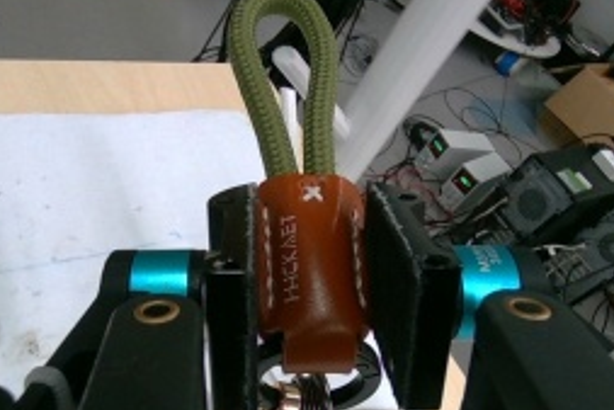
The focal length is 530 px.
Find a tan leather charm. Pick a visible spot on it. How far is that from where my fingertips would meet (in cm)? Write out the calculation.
Where the fingertips would meet: at (310, 289), depth: about 11.2 cm
Tan leather charm: at (309, 263), depth: about 10.5 cm
Forward = object depth - fingertip depth = 10.5 - 11.2 = -0.7 cm
Right of the fingertips: about -0.1 cm
Down from the fingertips: about -0.6 cm
Total distance = sqrt(forward^2 + right^2 + down^2) = sqrt((-0.7)^2 + (-0.1)^2 + (-0.6)^2) = 0.9 cm
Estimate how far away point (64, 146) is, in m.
0.39
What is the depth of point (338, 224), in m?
0.11
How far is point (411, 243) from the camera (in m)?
0.09
